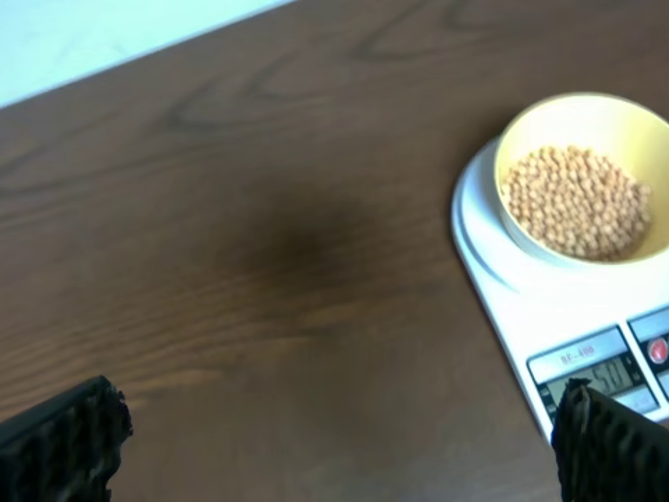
Q1. how far in front of the tool tip is the pale yellow bowl at (584,119), along the approach
Answer in cm. Roughly is fine. Leave out the unit.
A1. 24

Q2. Report the horizontal and vertical correction that brings the gripper in line with the pale yellow bowl at (584,119). Answer in cm. Roughly is fine. Leave out the unit. Count right and down as positive.
A2. [16, -2]

Q3. How far is the white scale at (637,326) in front of your fingers, counting only the direction they point in cm? Roughly is fine. Leave out the unit.
A3. 17

Q4. How far would the fingers have to move in a straight line to touch the display at (609,378) in cm? Roughly is fine. Leave out the unit.
A4. 26

Q5. How far sideways must you move the gripper to be aligned with the white scale at (637,326) in cm? Roughly is fine. Leave out the unit. Count right as positive.
A5. 19

